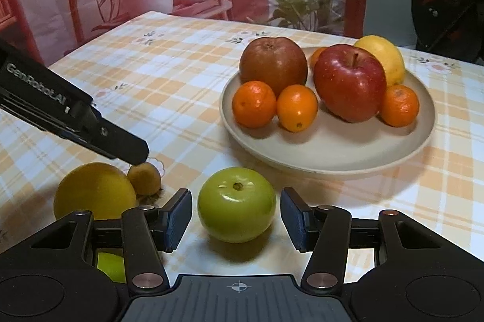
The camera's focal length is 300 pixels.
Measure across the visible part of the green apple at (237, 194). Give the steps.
Real size ≈ 3.9 cm
Edges: (237, 166), (237, 243)
Apparent size = 243 - 166 = 77 px
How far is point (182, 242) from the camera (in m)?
0.185
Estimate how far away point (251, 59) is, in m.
0.266
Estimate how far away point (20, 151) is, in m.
0.288
